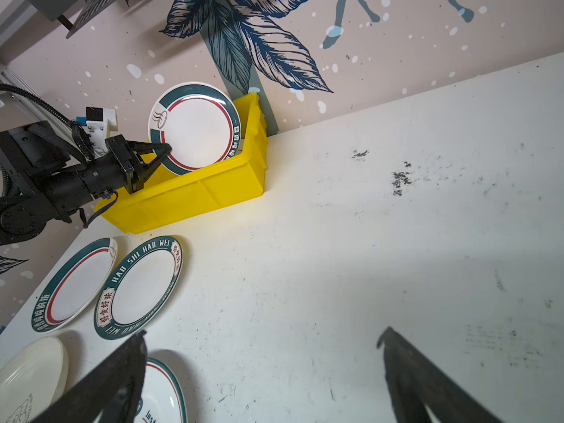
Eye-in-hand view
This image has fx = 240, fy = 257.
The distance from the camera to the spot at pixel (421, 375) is 7 cm.
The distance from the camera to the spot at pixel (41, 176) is 31 cm.
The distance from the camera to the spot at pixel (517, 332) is 22 cm.
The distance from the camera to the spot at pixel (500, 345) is 22 cm.
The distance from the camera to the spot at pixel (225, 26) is 46 cm.
